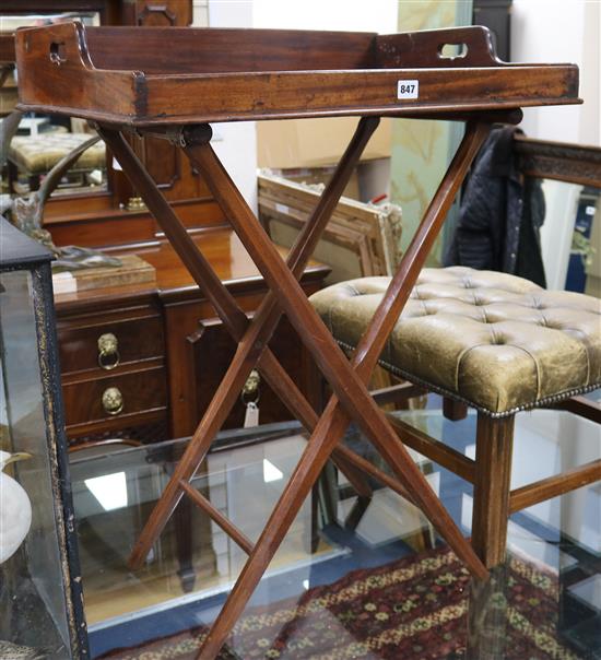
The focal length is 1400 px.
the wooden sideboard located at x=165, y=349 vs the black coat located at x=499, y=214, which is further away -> the black coat
